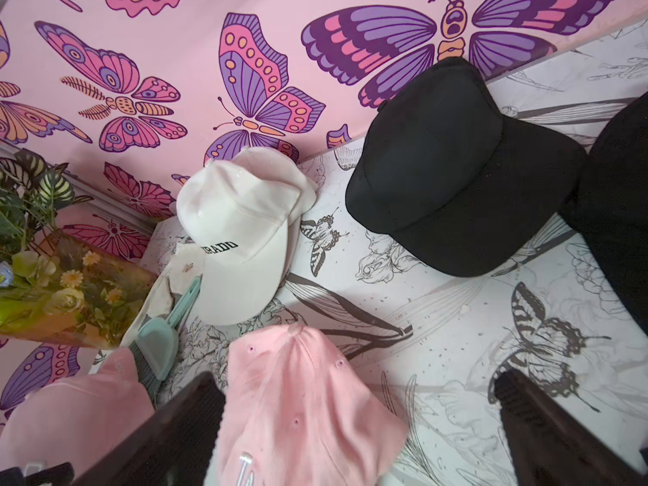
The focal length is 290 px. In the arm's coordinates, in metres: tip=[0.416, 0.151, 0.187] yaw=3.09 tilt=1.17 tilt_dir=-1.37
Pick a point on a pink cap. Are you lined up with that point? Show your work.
Pink cap: at (308, 429)
Going straight down, the gripper lands at: (479, 425)
Offset right in the picture ≈ -0.114 m
Offset up in the picture ≈ -0.003 m
Picture right, in the arm's axes = (cos(yaw), sin(yaw)) = (cos(3.09), sin(3.09)) = (-0.999, 0.052)
Picture up, in the arm's axes = (-sin(yaw), cos(yaw)) = (-0.052, -0.999)
Move = offset right · picture right + offset up · picture up = -0.114 · (-0.999, 0.052) + (-0.003) · (-0.052, -0.999) = (0.114, -0.003) m
New position = tip + move = (0.416, 0.151) + (0.114, -0.003) = (0.530, 0.148) m
Length of the move = √(0.114² + (-0.003)²) = 0.114 m
Lined up (within 0.02 m)? 0.114 ≥ 0.02, so no
